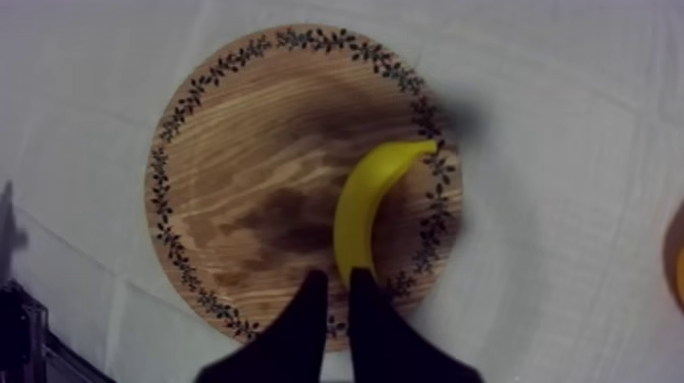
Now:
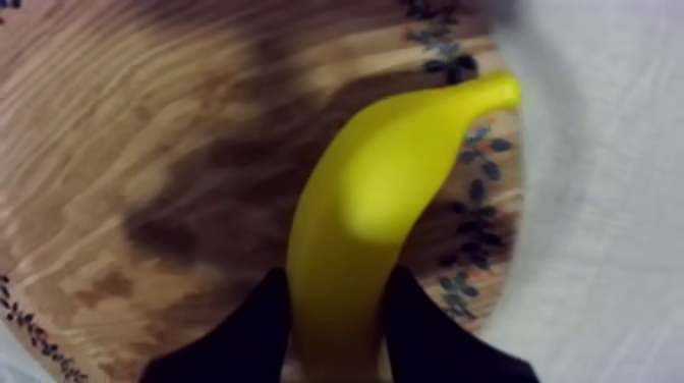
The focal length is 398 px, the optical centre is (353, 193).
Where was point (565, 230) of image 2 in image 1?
[492, 224]
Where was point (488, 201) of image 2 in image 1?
[445, 195]
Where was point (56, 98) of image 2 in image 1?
[247, 120]
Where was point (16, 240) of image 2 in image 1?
[190, 189]
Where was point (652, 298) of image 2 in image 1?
[565, 286]
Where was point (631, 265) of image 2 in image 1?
[542, 256]
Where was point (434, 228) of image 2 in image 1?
[418, 206]
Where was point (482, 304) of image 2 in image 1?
[442, 252]
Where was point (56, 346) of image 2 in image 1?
[187, 259]
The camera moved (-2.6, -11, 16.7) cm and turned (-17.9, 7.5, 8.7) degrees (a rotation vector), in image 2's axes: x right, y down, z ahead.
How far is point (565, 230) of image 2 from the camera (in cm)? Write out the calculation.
In image 1: (492, 224)
Lens distortion: too large to triangulate
Estimated depth ≈ 16.4 cm
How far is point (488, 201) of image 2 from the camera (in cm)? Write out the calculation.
In image 1: (445, 195)
Lens distortion: small
With the camera's turn undone = (445, 195) rotated by (17.9, -7.5, -8.7) degrees = (384, 58)
Parallax in y = 58 - 201 = -143 px
Pixels from centre = 58 - 193 = -135 px
Depth = (focal length · move down - pixels from centre · move ahead) / parallax = (398 · (-11) - (-135) · 16.7) / (-143) = (-4378 - (-2254.5)) / (-143) = -2123.5 / (-143) = 14.8 cm
